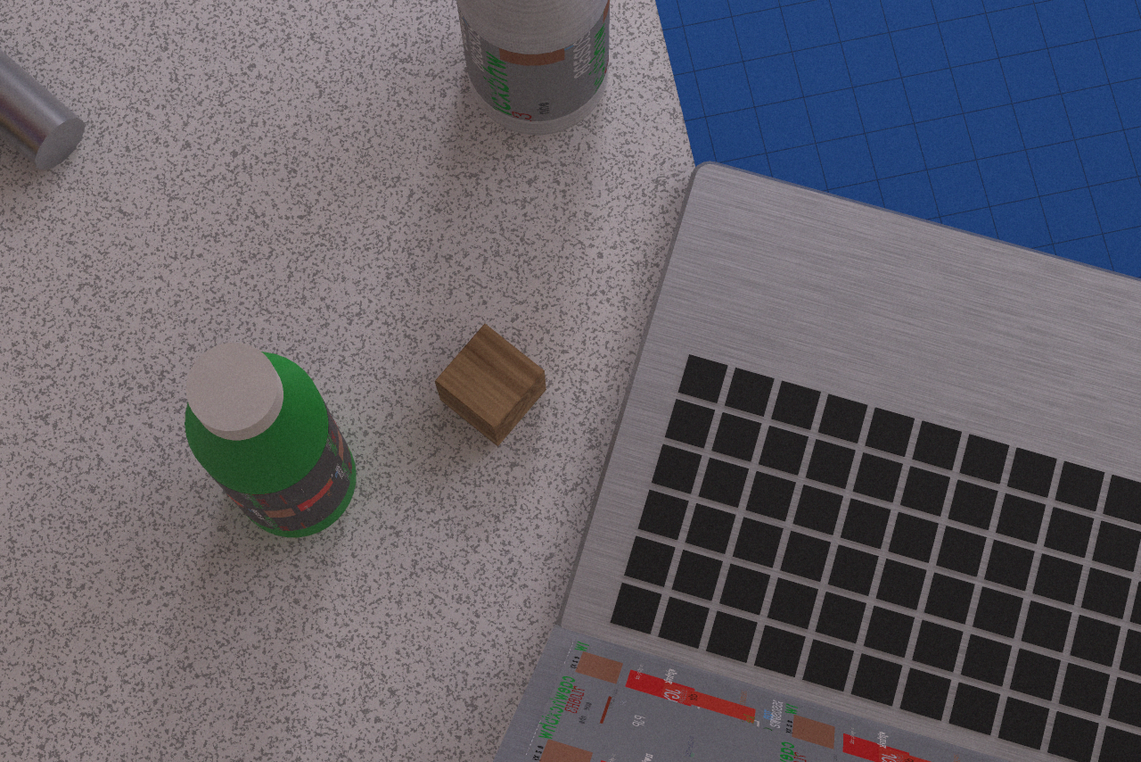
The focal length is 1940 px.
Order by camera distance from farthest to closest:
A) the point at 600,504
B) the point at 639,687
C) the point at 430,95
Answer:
the point at 430,95 > the point at 600,504 > the point at 639,687

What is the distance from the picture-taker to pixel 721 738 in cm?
68.0

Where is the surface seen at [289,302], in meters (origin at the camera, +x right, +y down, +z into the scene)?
(-0.115, -0.032, 0.789)

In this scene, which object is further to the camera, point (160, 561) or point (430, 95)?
point (430, 95)

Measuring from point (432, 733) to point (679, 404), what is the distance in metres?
0.160

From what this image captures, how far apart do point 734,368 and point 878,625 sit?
0.375ft

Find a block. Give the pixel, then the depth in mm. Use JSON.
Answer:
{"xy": [491, 385], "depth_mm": 748}

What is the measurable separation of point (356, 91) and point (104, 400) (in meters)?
0.165

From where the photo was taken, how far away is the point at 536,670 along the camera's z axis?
0.697m

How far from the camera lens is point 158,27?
82.2cm

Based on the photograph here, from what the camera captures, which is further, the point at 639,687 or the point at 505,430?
the point at 505,430

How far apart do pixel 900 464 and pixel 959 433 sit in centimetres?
2.7

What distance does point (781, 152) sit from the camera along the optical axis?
0.803 m

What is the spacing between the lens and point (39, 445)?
775mm

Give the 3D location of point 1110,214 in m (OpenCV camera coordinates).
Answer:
(0.222, -0.068, 0.795)

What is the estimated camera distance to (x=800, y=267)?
77.8 cm

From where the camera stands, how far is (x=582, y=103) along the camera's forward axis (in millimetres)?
791

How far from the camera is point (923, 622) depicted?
0.739m
